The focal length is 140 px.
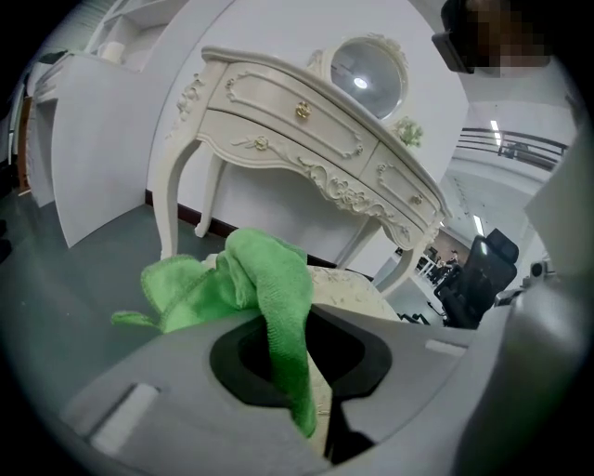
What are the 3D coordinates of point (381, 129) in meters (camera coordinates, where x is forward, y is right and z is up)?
(0.265, 0.212, 0.264)

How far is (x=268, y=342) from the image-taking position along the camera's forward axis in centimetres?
7.4

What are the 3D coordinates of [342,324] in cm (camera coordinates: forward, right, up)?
(6.9, 2.6, -4.9)

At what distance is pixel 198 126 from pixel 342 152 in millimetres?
343

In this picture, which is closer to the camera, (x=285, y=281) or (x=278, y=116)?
(x=285, y=281)

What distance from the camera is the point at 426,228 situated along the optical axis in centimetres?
41.4

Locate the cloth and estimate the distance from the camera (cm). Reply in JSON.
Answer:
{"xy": [269, 279], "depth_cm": 8.6}

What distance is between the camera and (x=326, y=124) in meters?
0.260

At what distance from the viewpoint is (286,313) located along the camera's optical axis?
0.077 m

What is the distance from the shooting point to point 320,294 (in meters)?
0.186

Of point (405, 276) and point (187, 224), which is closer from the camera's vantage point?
point (405, 276)

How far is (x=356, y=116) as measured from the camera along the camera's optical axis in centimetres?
25.4

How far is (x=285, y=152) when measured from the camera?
280 mm

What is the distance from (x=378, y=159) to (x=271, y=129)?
10.97 inches

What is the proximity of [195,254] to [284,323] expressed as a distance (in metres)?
0.779

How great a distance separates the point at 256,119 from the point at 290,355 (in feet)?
1.171

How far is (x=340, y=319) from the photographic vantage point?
75 mm

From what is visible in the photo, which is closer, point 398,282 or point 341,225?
point 398,282
